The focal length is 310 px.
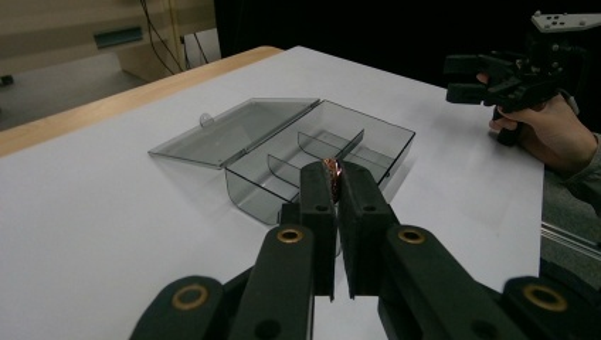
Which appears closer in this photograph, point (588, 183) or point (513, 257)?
point (513, 257)

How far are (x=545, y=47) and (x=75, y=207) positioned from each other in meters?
0.515

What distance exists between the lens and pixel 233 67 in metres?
0.606

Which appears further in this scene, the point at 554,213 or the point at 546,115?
the point at 554,213

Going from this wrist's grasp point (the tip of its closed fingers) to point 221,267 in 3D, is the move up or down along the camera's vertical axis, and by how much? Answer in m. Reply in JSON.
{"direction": "down", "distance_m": 0.070}

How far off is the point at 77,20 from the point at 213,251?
1.335m

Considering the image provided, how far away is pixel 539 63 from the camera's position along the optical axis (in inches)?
13.95

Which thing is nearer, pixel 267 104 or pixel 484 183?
pixel 484 183

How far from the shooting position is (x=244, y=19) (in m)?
1.368

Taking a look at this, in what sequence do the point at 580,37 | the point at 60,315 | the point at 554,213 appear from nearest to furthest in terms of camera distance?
the point at 60,315 → the point at 580,37 → the point at 554,213

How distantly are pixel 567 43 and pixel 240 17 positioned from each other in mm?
1276

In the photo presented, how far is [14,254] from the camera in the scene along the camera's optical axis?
9.46 inches

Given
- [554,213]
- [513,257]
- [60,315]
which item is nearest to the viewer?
[60,315]

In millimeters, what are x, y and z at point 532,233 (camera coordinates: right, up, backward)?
(231, -63, -304)

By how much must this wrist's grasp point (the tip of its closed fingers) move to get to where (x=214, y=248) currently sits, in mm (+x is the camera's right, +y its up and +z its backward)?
(-82, -59, -147)

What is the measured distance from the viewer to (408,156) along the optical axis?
1.281ft

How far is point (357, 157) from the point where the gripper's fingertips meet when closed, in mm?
267

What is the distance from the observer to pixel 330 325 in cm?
21.8

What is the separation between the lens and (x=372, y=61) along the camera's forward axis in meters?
1.129

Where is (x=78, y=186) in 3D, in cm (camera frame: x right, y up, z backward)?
(-21.9, -1.6, -30.1)

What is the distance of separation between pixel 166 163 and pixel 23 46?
1.162 m

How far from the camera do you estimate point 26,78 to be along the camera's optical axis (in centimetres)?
170.5

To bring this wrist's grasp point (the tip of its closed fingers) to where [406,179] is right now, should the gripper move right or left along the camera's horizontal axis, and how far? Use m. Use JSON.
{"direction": "right", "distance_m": 0.112}

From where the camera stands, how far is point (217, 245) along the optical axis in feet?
0.859

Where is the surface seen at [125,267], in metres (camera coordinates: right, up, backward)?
(-0.137, -0.076, -0.240)

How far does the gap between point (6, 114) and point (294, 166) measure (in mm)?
1755

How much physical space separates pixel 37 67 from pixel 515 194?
148.3 cm
